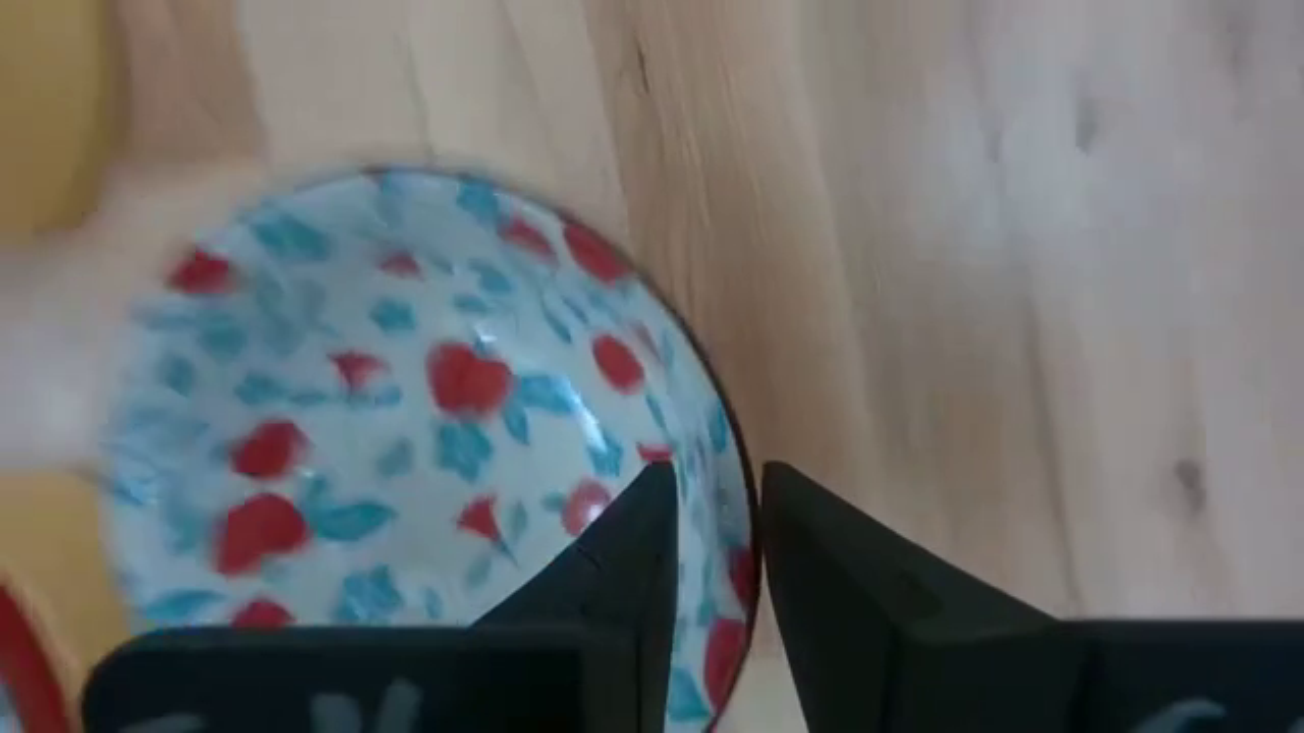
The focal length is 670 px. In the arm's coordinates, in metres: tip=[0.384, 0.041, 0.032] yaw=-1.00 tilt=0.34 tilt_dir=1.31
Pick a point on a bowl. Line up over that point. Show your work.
Bowl: pixel (388, 385)
Going straight down, the gripper lands at: (746, 432)
Error right in the picture ≈ -0.083 m
Error up in the picture ≈ 0.010 m
Picture right, in the arm's axes = (cos(yaw), sin(yaw)) = (cos(-1.00), sin(-1.00)) = (0.540, -0.841)
Picture up, in the arm's axes = (-sin(yaw), cos(yaw)) = (0.841, 0.540)
Move = error right × picture right + error up × picture up = -0.083 × (0.540, -0.841) + 0.010 × (0.841, 0.540) = (-0.036, 0.075) m
New position = tip + move = (0.384, 0.041) + (-0.036, 0.075) = (0.348, 0.116) m
Length of the move = √((-0.036)² + 0.075²) = 0.083 m
Lined up to begin with (within 0.02 m)? 0.083 ≥ 0.02, so no
